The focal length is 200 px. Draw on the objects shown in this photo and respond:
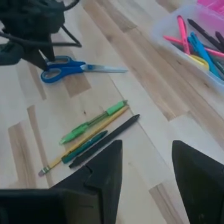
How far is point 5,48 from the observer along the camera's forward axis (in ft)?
1.095

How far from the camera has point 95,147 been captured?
0.343m

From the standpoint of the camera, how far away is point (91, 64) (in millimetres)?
455

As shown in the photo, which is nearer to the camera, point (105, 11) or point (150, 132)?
point (150, 132)

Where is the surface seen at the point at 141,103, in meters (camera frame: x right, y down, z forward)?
(0.056, -0.016, 0.374)

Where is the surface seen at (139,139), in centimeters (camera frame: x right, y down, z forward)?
(4.7, 4.5, 33.8)

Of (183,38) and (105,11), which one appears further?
(105,11)

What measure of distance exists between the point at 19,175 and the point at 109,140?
161mm

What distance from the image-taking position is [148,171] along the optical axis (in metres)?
0.307

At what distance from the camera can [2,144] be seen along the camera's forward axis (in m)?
0.387

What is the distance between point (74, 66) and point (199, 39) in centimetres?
27.7

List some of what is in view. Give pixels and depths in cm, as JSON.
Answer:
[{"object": "yellow pencil", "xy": [87, 138], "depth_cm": 35.7}, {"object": "green marker", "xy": [94, 121], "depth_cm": 37.1}]

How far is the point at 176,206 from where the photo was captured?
273 millimetres

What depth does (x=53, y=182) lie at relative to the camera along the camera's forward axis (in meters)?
0.329

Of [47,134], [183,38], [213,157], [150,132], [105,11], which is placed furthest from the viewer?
[105,11]

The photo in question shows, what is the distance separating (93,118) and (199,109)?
191 millimetres

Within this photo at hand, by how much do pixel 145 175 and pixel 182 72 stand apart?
0.217 m

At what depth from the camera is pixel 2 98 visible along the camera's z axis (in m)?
0.450
